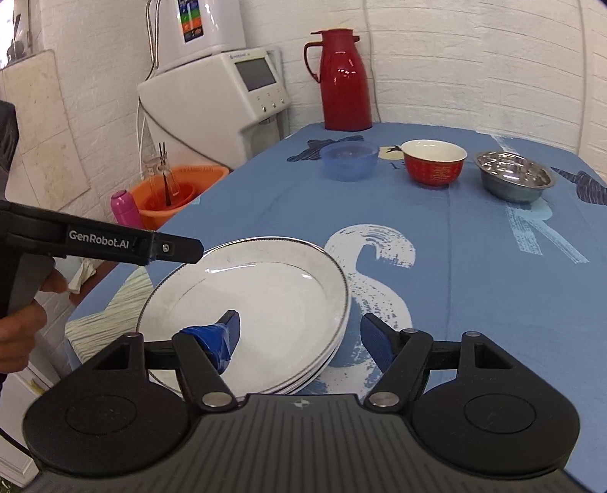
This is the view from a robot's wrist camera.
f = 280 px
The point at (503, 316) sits 0.21 m from the camera.
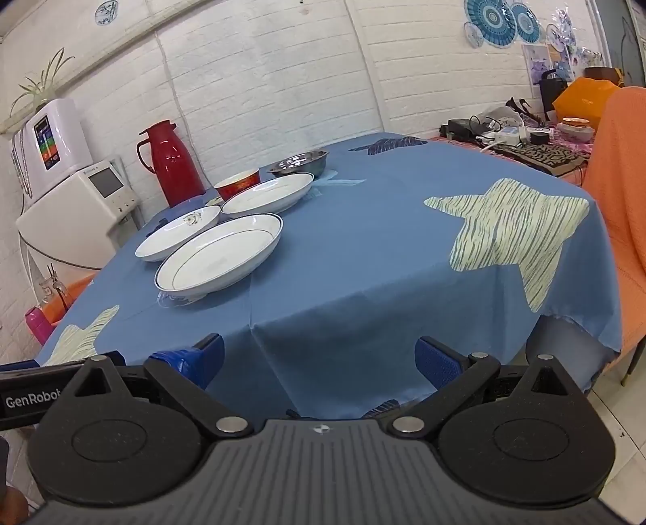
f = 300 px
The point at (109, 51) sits 0.68 m from the camera.
